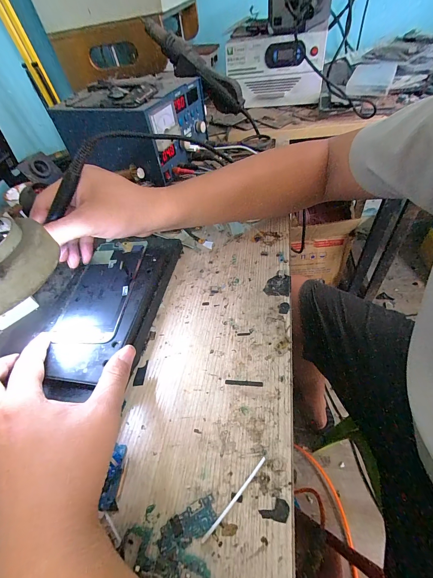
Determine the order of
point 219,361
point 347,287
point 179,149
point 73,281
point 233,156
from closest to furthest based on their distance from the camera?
1. point 219,361
2. point 73,281
3. point 179,149
4. point 233,156
5. point 347,287

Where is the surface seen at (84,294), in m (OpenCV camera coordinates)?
(-0.154, 0.007, 0.310)

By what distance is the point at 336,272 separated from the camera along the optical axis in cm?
109.1

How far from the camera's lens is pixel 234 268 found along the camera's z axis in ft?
1.182

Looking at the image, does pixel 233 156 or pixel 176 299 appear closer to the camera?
pixel 176 299

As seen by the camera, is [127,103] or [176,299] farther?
[127,103]

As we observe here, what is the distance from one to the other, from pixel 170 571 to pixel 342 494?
807mm

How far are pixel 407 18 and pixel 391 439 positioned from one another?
1112 mm

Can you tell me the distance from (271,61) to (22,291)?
0.790m

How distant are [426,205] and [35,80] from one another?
75.9 centimetres

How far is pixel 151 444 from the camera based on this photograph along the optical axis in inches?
9.31

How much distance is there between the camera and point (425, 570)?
37.0 centimetres

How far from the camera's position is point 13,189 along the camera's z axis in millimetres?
507

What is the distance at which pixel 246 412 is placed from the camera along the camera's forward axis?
243 mm

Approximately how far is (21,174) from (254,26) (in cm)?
65.9

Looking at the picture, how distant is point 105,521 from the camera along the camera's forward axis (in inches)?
8.12

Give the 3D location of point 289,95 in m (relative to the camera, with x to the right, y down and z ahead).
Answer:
(0.192, -0.509, 0.702)

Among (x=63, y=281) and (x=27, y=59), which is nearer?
(x=63, y=281)

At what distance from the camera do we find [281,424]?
0.764ft

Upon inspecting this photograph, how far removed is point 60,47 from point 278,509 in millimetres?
923

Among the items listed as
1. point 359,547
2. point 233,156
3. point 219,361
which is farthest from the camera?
point 359,547

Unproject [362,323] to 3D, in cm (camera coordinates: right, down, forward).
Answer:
(31.1, 7.4, 56.8)

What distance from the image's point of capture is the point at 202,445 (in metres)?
0.231
